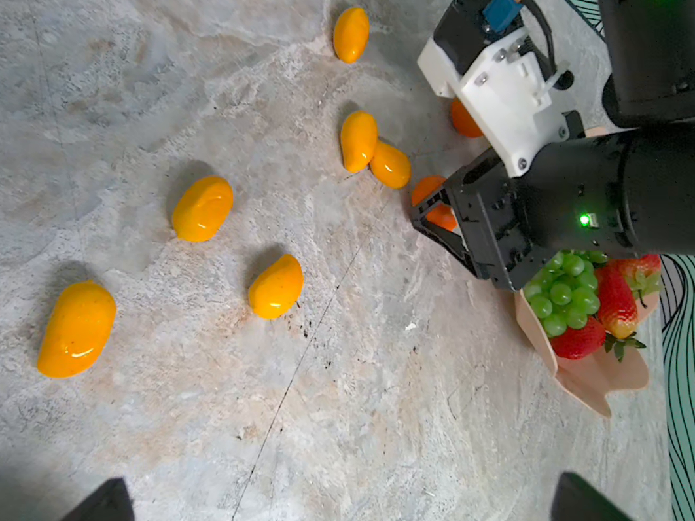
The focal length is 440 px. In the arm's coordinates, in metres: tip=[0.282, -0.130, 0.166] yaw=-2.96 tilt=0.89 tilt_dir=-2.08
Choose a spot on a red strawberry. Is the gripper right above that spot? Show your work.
Red strawberry: at (578, 343)
Going straight down, the gripper lands at: (147, 398)
Offset right in the image ≈ 0.350 m
Offset up in the image ≈ 0.015 m
Image right, in the arm's axes = (cos(yaw), sin(yaw)) = (cos(-2.96), sin(-2.96)) = (-0.984, -0.181)
Image up, in the arm's axes = (-sin(yaw), cos(yaw)) = (0.181, -0.984)
Move = offset right × image right + offset up × image up = 0.350 × (-0.984, -0.181) + 0.015 × (0.181, -0.984) = (-0.342, -0.078) m
Goal = tip + move = (0.282, -0.130) + (-0.342, -0.078) = (-0.060, -0.208) m
Length of the move = √((-0.342)² + (-0.078)²) = 0.351 m
Lined up (within 0.02 m)? 0.351 ≥ 0.02, so no
